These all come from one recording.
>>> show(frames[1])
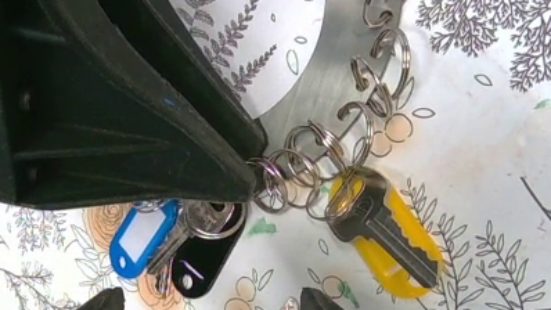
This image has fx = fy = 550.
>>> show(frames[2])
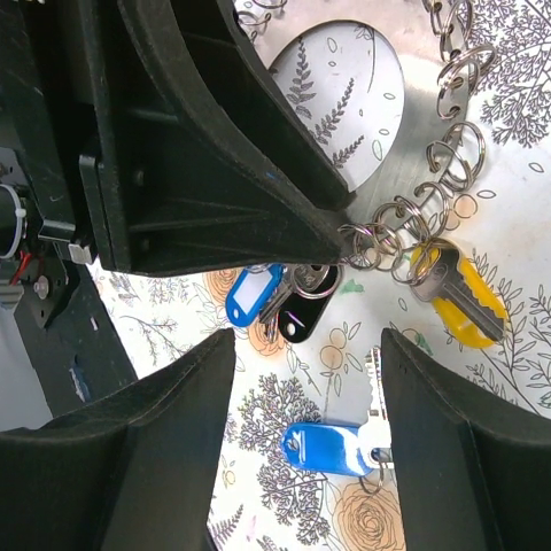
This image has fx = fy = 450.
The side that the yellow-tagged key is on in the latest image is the right.
